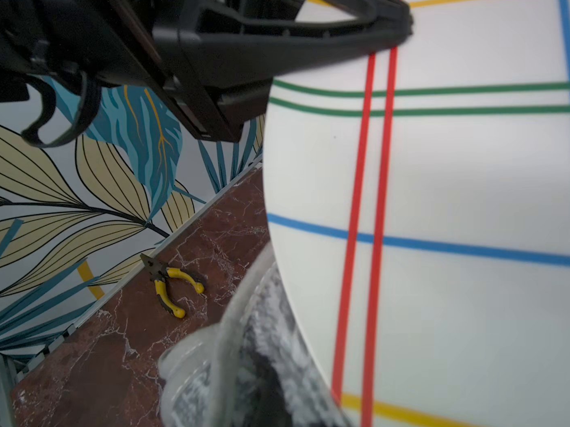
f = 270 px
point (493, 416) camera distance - 6 centimetres
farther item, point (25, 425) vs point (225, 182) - Point (225, 182)
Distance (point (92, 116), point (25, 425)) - 43 centimetres
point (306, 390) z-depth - 7 centimetres
